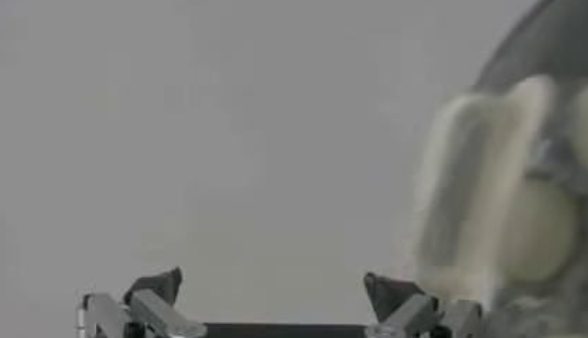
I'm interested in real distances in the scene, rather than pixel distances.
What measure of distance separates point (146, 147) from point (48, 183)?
0.13 m

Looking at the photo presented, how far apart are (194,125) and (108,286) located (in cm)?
22.8

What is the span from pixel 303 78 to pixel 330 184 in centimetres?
13.5

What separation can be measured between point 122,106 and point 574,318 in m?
0.48

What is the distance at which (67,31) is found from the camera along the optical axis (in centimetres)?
52.6

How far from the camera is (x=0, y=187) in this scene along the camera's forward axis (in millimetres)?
539

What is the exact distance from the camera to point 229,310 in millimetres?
593

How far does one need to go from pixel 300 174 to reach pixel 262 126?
7.6cm

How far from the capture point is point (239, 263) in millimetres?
587

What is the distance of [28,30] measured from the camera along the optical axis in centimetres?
52.1

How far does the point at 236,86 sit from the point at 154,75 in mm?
99

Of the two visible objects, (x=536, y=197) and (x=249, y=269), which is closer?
(x=536, y=197)

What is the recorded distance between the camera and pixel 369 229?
1.949 ft

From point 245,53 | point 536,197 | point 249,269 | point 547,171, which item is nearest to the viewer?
point 536,197

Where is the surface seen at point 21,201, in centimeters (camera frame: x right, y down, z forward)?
(-33.5, 4.0, 54.4)

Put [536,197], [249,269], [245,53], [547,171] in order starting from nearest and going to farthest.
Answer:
1. [536,197]
2. [547,171]
3. [245,53]
4. [249,269]

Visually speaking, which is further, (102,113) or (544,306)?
(102,113)

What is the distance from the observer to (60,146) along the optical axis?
54.2cm

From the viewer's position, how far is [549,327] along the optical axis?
343 mm

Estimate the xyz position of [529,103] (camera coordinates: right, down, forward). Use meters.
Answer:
(0.133, -0.037, 0.274)

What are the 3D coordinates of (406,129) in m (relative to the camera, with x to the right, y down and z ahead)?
(0.135, -0.048, 0.579)

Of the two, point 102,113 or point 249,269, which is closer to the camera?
point 102,113

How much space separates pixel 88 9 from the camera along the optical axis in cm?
52.5
